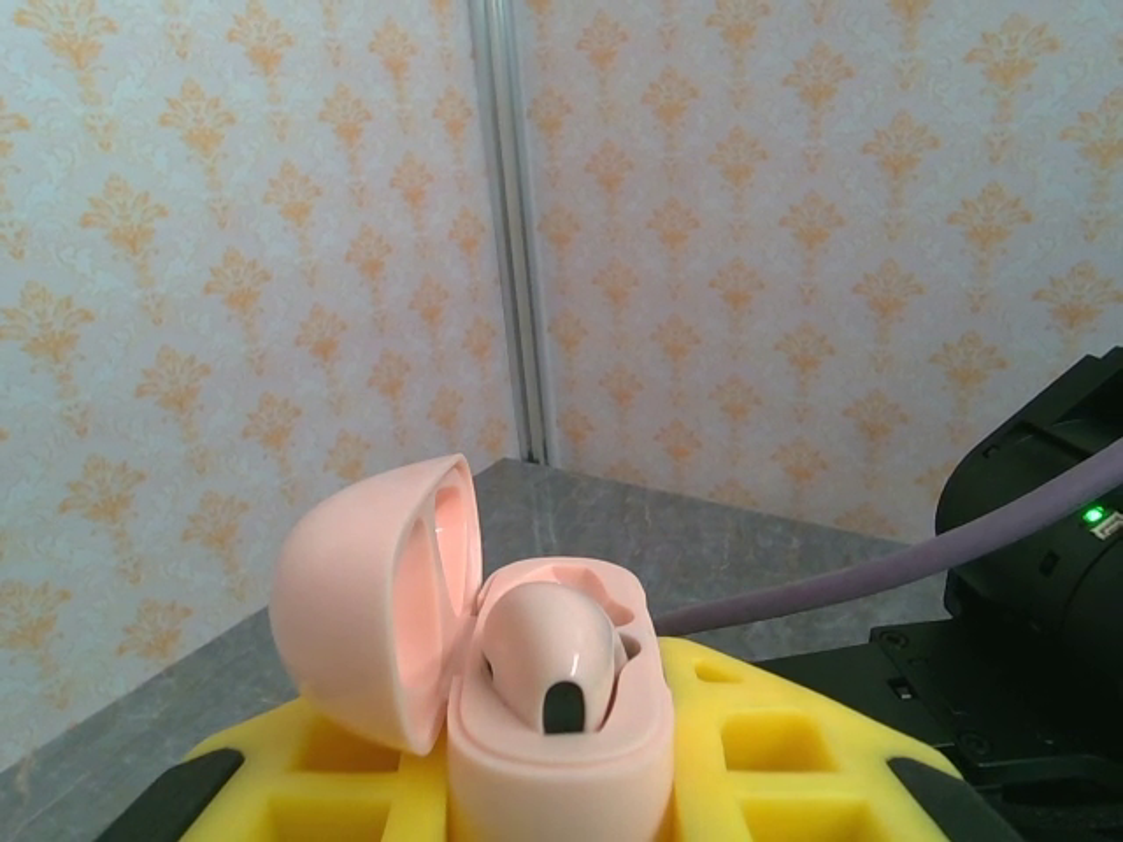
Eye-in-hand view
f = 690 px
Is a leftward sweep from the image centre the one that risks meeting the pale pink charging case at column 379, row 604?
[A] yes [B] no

A

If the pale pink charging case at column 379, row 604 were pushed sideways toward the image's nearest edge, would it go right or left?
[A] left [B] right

A

